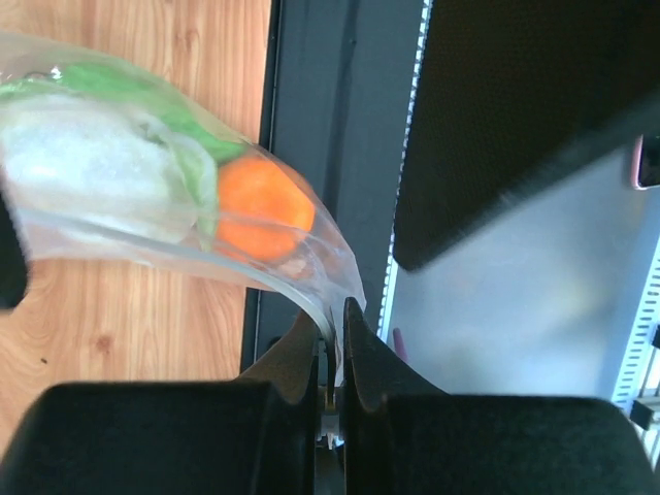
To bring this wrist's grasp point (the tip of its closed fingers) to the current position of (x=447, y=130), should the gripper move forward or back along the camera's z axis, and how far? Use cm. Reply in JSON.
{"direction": "back", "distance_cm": 6.6}

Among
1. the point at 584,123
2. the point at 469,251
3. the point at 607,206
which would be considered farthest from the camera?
the point at 607,206

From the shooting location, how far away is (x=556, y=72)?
0.06 metres

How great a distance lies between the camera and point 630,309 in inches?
19.28

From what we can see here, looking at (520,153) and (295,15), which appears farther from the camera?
(295,15)

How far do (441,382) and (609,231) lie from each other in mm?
256

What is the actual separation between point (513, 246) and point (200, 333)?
1.065ft

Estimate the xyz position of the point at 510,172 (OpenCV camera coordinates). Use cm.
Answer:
(2.9, -1.3, 6.7)

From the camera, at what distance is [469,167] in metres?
0.08

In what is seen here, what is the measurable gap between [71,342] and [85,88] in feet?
0.67

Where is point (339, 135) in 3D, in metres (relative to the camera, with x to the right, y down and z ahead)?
(0.002, -0.099, 0.345)

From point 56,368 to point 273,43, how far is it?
324 millimetres

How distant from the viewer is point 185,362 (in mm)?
364

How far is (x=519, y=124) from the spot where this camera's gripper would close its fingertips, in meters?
0.10

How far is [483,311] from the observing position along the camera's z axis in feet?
1.43

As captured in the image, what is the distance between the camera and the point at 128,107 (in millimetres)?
297

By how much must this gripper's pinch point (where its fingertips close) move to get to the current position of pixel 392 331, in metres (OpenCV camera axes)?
(0.058, 0.062, 0.261)

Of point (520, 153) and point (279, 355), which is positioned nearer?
point (520, 153)

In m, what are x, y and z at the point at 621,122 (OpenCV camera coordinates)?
(0.037, -0.017, 0.052)

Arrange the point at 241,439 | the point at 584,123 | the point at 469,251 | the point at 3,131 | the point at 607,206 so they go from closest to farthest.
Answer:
the point at 241,439
the point at 584,123
the point at 3,131
the point at 469,251
the point at 607,206

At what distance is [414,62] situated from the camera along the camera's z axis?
0.35 m

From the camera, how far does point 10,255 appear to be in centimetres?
8.5

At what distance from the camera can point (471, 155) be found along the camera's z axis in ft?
0.25

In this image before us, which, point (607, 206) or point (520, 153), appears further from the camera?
point (607, 206)

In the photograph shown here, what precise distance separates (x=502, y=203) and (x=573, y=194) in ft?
1.38

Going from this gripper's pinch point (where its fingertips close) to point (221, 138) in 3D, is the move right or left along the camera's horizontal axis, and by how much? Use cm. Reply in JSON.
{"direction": "left", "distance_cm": 8.9}
